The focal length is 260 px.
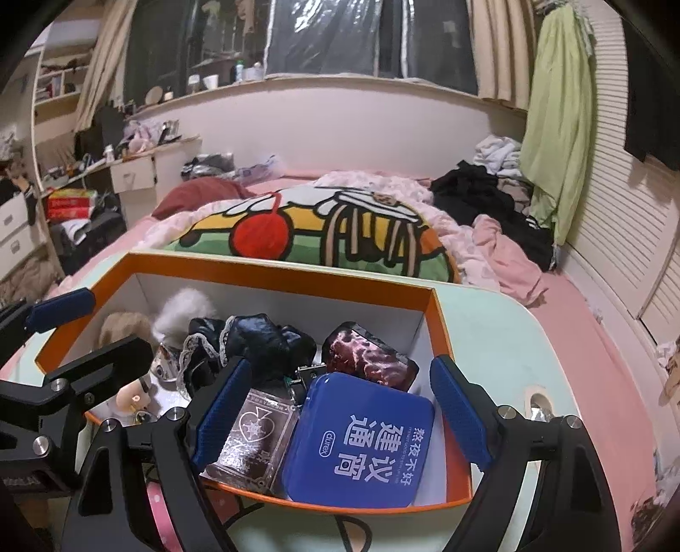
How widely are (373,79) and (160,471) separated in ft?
5.142

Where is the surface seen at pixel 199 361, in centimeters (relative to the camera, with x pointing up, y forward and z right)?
(-4.4, 13.7, -8.4)

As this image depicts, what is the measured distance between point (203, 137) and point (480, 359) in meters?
1.734

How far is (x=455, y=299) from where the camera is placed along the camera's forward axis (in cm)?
29.0

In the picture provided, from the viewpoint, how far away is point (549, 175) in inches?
29.27

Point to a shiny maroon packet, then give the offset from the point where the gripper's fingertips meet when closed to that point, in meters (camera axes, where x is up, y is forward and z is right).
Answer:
[365,357], offset (-0.004, 0.020, 0.015)

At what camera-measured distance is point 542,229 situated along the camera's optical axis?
0.879 meters

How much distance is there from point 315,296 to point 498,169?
54.85 inches

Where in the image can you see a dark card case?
(250, 442)

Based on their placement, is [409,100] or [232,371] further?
[409,100]

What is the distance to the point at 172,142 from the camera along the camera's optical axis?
3.997 feet

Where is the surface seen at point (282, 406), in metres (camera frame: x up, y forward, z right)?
(-0.061, 0.123, -0.029)

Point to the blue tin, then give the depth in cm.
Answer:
(361, 442), 10.4 cm

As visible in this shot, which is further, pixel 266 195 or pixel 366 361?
pixel 266 195

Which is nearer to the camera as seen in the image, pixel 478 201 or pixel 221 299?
pixel 221 299

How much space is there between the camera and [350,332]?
162mm

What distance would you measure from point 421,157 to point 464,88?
526 millimetres

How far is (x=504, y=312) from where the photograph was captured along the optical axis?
27.7 centimetres

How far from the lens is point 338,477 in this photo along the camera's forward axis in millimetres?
93

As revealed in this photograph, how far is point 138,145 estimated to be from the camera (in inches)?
45.27
